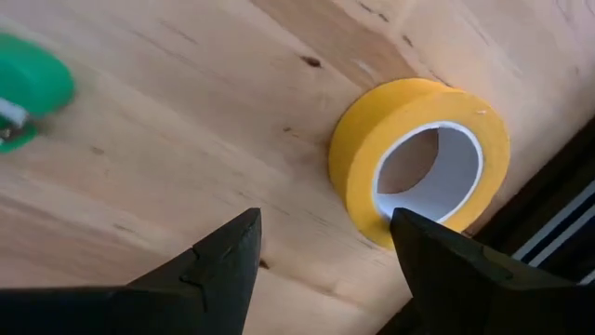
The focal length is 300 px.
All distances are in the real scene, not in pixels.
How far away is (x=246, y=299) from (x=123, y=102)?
76 mm

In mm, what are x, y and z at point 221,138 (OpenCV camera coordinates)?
(-31, -11, 112)

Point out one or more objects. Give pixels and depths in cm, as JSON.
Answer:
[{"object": "yellow tape roll", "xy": [419, 167], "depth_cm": 13.4}]

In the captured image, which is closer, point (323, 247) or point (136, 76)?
point (136, 76)

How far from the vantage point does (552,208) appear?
0.142 m

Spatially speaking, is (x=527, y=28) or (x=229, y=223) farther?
(x=527, y=28)

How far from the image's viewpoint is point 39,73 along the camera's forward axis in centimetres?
8.5

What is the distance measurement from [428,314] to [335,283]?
3.01 inches

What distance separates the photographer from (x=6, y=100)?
0.271 feet

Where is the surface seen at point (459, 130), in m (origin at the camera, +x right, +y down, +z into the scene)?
(0.054, -0.013, 0.104)

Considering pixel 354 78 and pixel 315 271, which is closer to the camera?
pixel 354 78

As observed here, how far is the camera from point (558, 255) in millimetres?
159

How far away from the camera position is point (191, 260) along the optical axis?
2.65 inches

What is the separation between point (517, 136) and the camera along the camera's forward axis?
0.451ft

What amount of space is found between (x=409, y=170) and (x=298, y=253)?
6.4cm

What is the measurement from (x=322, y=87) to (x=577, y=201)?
0.131m

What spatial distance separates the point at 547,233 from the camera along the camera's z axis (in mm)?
145

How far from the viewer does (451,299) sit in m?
0.073
